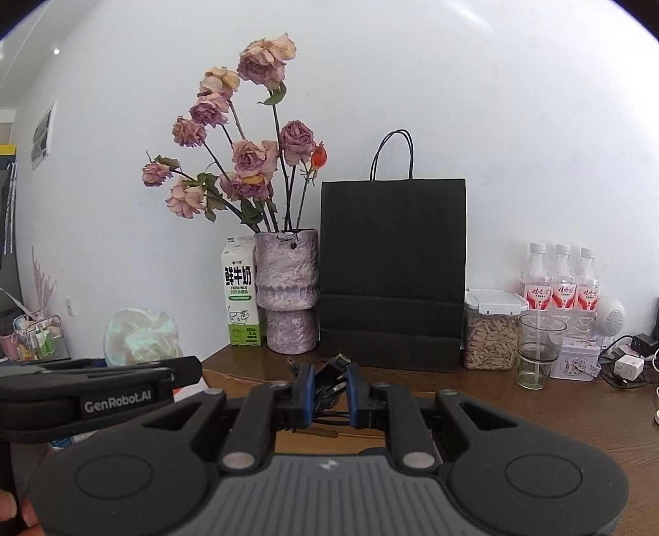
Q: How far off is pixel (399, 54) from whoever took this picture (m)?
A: Somewhere near 0.485 meters.
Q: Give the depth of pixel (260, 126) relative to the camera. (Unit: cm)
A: Close to 62.0 centimeters.
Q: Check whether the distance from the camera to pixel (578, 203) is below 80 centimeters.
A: yes
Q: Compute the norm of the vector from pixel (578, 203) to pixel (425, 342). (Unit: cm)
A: Straight line: 43.6 centimeters.
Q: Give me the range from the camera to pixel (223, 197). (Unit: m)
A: Pixel (223, 197) sits about 0.569 meters away.
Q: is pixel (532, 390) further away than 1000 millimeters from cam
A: no
